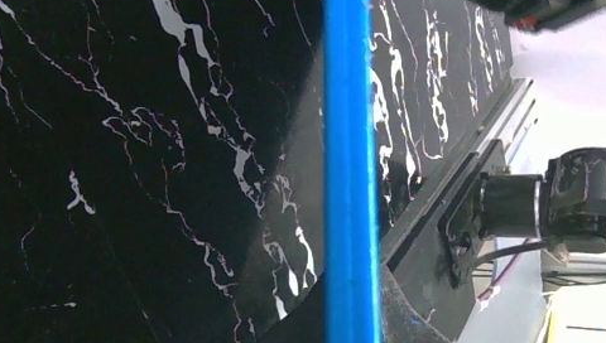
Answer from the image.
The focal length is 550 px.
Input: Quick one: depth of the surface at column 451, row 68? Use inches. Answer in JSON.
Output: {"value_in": 19.3}
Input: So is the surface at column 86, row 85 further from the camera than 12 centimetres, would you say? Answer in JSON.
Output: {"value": true}
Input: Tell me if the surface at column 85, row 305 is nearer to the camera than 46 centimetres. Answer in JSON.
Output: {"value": true}
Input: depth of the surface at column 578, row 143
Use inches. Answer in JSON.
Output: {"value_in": 29.1}
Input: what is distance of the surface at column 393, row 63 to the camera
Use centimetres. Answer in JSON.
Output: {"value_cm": 39.2}
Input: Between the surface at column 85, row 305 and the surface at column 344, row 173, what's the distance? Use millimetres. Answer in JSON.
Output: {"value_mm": 155}
